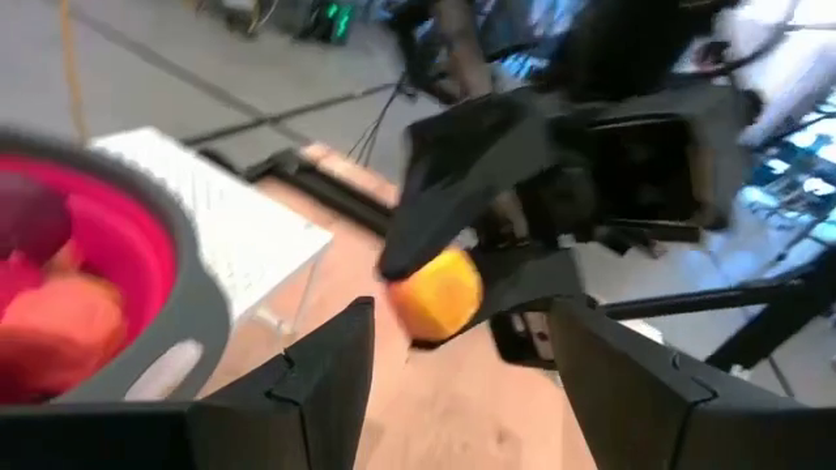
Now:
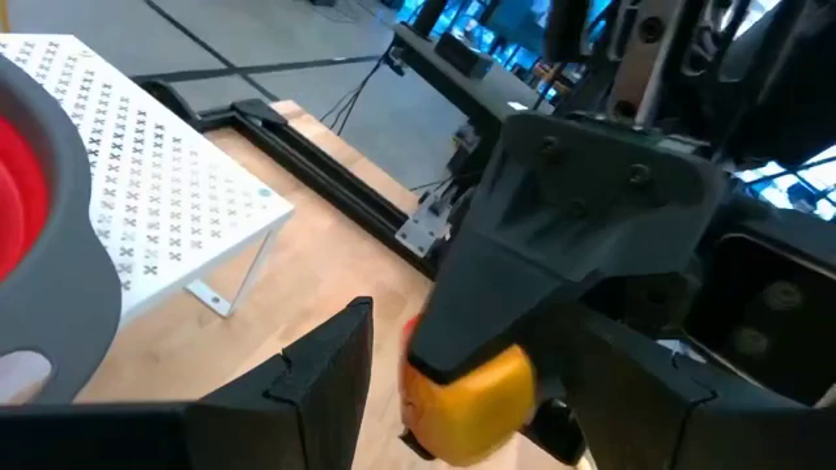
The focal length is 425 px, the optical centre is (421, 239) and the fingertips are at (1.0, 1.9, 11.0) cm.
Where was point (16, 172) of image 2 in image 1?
[147, 234]
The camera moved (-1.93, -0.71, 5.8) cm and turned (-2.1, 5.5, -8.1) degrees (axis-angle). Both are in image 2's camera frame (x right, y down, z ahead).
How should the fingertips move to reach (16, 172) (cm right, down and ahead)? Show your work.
In image 1: (147, 234)
Lens distortion: small
Corrected for the turn = (147, 234) rotated by (2.1, -5.5, 8.1) degrees = (89, 173)
Disparity in x = 89 − 16 = 73 px
Pixels from centre = 89 − 421 = -332 px
Depth = (focal length × move right − pixels from centre × move ahead) / disparity = (425 × (-1.93) − (-332) × 5.8) / 73 = (-820.25 − (-1925.6)) / 73 = 1105.35 / 73 = 15.1 cm
Right of the camera ≈ -14.6 cm
Down from the camera ≈ -2.4 cm
From the fingertips = (right, down, depth) − fingertips = (-14.6, -2.4, 15.1) − (1.0, 1.9, 11.0) = (-15.6, -4.3, 4.1) cm
Between the fingers? no
